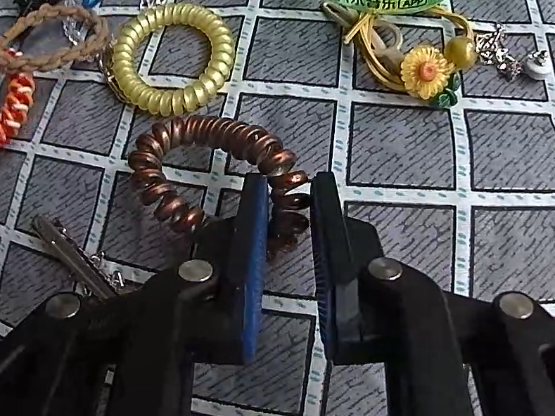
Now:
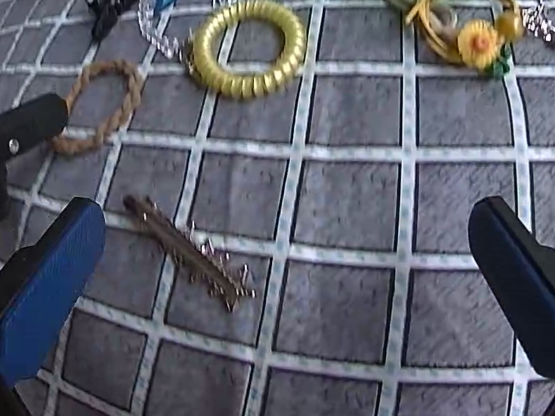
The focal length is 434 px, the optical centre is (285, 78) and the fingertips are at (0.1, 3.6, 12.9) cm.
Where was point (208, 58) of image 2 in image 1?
[127, 67]
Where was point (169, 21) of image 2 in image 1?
[93, 22]
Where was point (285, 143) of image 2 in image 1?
[203, 169]
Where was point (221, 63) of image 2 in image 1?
[142, 74]
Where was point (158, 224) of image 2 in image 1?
[64, 248]
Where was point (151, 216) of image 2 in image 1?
[58, 239]
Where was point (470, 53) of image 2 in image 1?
[414, 81]
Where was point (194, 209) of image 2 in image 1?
[105, 236]
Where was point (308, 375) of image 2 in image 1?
out of view
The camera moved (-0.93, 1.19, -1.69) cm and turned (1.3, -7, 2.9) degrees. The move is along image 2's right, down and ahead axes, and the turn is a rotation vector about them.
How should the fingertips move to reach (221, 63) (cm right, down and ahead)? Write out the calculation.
Same point in image 1: (142, 74)
Lens distortion: small
With the camera's turn undone = (142, 74) rotated by (-1.3, 7, -2.9) degrees = (199, 90)
Disparity in y = 90 - 63 = 27 px
Pixels from centre = 90 - 78 = 12 px
Depth = (focal length * move down - pixels from centre * move ahead) / disparity = (434 * 1.19 - 12 * (-1.69)) / 27 = (516.46 - (-20.28)) / 27 = 536.74 / 27 = 19.9 cm
Right of the camera = (x - centre x) * depth / focal length = (221 - 285) * 19.9 / 434 = -2.9 cm
Down from the camera = (y - centre y) * depth / focal length = (63 - 78) * 19.9 / 434 = -0.7 cm
Offset = (right, down, depth) - fingertips = (-2.9, -0.7, 19.9) - (0.1, 3.6, 12.9) = (-3.0, -4.3, 7.0) cm
Between the fingers? no
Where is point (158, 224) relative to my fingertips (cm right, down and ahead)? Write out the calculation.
Same point in image 1: (64, 248)
Lens distortion: too large to triangulate
Estimated depth ≈ 15.2 cm
Right of the camera ≈ -4.8 cm
Down from the camera ≈ 5.5 cm
Offset = (right, down, depth) - fingertips = (-4.8, 5.5, 15.2) - (0.1, 3.6, 12.9) = (-4.9, 1.9, 2.3) cm
Between the fingers? no
